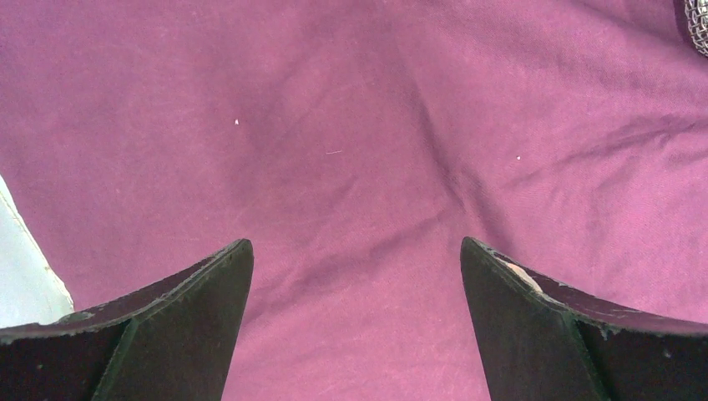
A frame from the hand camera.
The spot at (x=644, y=17) vs the spot at (x=657, y=271): is the first one farther from the camera? Answer yes or no.
No.
Work out how far the spot at (x=361, y=321) is from the camera's viewpoint.
Approximately 10.3 inches.
How far away does the spot at (x=422, y=230) sit from the point where this was shot?
Approximately 9.9 inches.
Depth of the spot at (x=573, y=303) from the viewer?
Approximately 3.2 inches.
need distance the spot at (x=361, y=321) to the spot at (x=422, y=230)
Approximately 3.2 inches.
what depth is the spot at (x=73, y=262) at
Approximately 9.6 inches.
